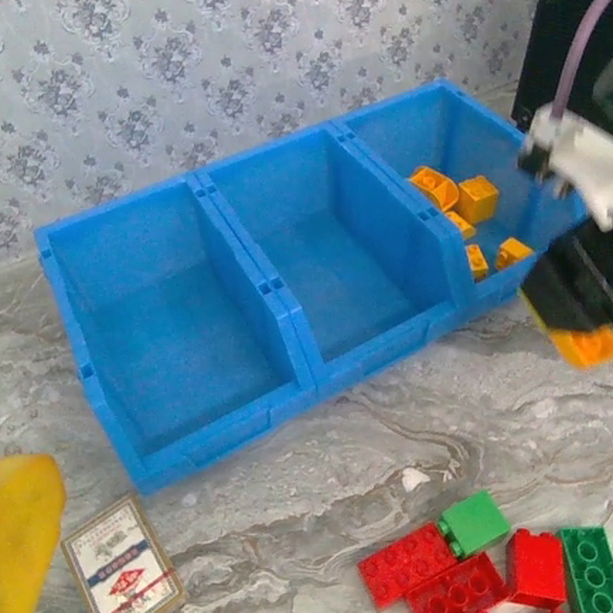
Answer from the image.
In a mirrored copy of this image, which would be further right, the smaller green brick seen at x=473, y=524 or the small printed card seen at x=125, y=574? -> The small printed card.
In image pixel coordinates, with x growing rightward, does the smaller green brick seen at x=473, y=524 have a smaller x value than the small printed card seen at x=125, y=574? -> No.
